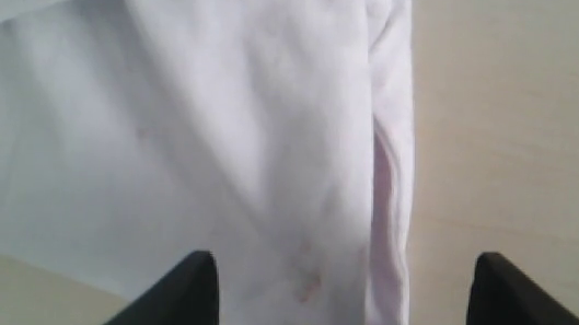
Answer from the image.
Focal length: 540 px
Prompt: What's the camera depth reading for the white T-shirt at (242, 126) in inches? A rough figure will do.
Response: 6

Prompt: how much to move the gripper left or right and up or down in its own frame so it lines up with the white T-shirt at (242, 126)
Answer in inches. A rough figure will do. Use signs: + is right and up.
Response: -1, 1

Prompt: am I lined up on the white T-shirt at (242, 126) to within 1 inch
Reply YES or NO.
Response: NO

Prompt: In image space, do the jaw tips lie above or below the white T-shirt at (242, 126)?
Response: below

